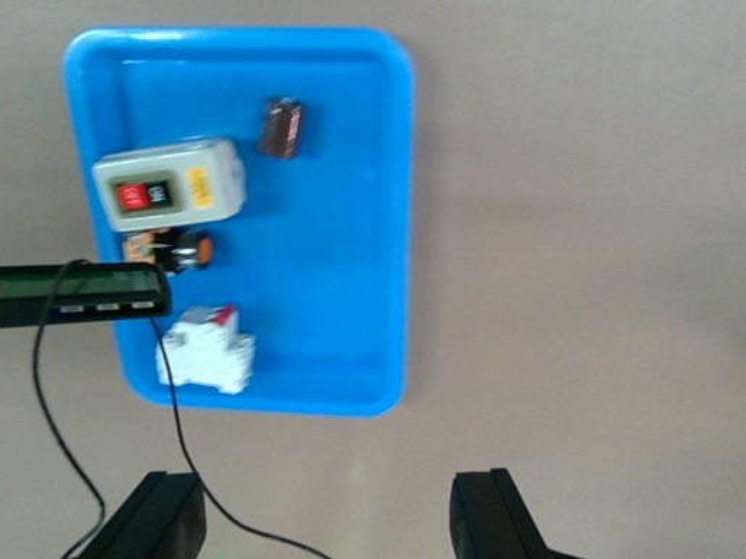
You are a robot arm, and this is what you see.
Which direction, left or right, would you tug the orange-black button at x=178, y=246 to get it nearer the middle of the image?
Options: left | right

right

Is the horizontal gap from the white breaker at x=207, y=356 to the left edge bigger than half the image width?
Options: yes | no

no

